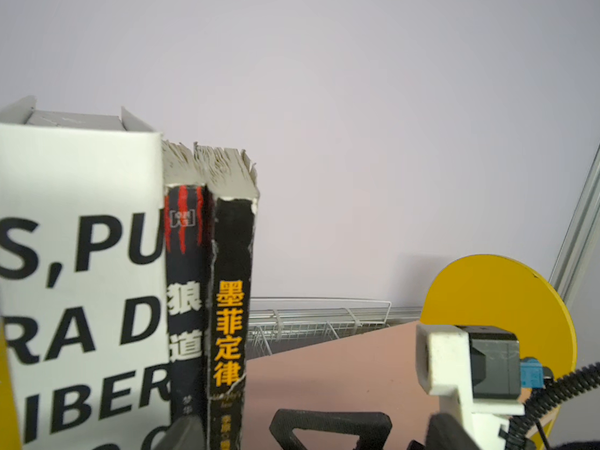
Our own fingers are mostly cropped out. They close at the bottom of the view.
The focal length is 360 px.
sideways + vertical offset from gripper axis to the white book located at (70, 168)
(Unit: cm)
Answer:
5.7 centimetres left; 6.1 centimetres up.
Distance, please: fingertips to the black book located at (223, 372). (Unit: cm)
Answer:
Around 4.0 centimetres.
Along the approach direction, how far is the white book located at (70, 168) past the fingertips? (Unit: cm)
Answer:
Around 2.5 centimetres.
